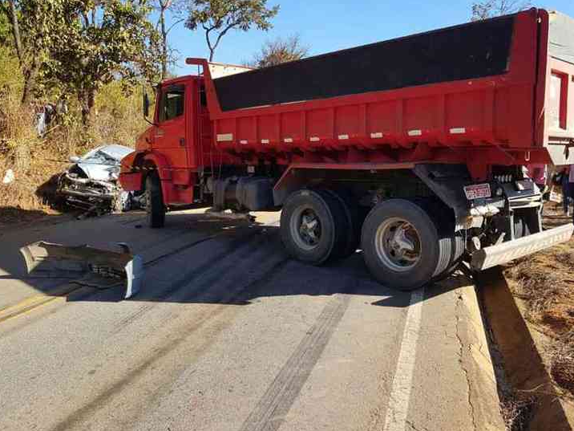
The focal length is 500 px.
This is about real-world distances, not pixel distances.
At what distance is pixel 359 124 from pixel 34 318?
4.22 metres

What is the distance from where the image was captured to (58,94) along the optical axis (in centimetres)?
1510

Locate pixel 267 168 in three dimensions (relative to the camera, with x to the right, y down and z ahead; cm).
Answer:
(-35, -83, 879)

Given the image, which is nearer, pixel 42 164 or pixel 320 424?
pixel 320 424

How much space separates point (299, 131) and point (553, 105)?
3.23m

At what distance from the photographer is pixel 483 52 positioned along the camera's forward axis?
16.3 ft

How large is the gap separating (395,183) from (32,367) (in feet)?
14.6

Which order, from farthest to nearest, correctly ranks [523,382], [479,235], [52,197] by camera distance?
[52,197], [479,235], [523,382]

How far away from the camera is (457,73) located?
17.0ft

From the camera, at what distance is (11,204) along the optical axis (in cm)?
1221

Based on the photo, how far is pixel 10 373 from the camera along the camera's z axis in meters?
3.77

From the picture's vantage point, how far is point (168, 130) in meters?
9.85

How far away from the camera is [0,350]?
4.19m

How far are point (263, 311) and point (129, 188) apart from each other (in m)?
6.85

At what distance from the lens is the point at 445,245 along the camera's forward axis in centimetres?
544

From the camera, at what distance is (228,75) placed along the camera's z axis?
816 cm

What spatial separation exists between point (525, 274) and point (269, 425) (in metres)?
4.35

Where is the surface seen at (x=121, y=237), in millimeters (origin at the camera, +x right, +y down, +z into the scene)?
(-3066, 401, 9238)

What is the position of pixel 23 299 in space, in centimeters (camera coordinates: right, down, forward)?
(-292, 93, 553)

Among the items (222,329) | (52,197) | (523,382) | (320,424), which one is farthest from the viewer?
(52,197)

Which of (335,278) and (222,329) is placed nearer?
(222,329)

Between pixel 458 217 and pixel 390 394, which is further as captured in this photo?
pixel 458 217

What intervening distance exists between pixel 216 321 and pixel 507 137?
11.1 ft
